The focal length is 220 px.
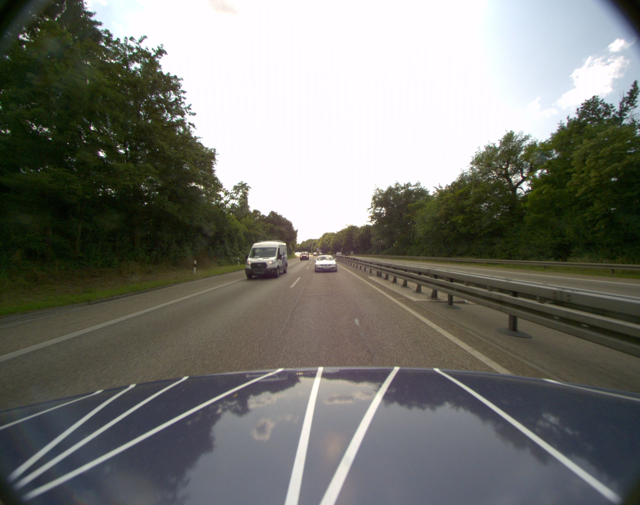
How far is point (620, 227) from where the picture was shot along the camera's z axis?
48.1 feet

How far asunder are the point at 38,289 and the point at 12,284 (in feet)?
2.09

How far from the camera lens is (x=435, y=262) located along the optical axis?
32.1 meters

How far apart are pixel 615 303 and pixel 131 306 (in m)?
16.8

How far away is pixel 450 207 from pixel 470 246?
6.17 metres

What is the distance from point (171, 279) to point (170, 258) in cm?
401

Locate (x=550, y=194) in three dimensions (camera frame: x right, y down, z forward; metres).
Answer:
(19.23, -5.05, 18.82)

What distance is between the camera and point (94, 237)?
465 inches

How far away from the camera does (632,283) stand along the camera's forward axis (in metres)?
11.7

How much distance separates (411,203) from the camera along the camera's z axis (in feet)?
178

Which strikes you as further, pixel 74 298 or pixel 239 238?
pixel 239 238

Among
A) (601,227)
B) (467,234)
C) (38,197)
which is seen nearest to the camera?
(38,197)

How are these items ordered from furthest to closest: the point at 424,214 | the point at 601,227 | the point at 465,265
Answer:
the point at 424,214
the point at 465,265
the point at 601,227

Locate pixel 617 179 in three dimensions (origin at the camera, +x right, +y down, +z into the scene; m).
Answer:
(19.96, -5.06, 15.14)

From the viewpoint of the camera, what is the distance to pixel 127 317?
633cm

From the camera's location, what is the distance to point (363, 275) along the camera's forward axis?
1615cm

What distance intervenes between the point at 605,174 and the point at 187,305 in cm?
2388

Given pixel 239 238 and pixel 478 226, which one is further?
pixel 239 238

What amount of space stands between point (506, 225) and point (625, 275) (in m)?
13.0

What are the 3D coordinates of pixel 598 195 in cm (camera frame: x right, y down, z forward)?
(1837, -391, 1487)

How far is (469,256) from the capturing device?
29.8 m

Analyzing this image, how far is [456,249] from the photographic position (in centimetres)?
3315
